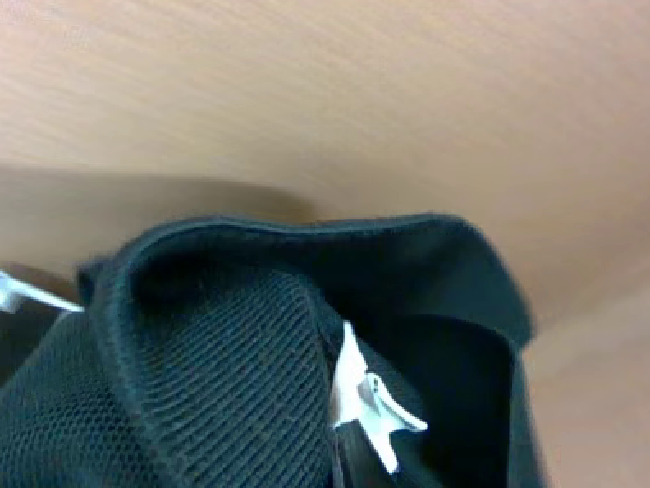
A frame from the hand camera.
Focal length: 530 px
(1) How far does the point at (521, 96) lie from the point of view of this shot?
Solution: About 18.4 cm.
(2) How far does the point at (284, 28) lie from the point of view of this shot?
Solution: About 13.9 cm.
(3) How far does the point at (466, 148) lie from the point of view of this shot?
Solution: About 20.4 cm.
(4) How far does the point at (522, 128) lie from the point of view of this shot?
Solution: About 19.9 cm.
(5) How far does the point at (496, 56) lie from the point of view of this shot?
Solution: About 16.5 cm.
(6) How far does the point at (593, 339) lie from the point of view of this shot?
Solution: About 38.7 cm.
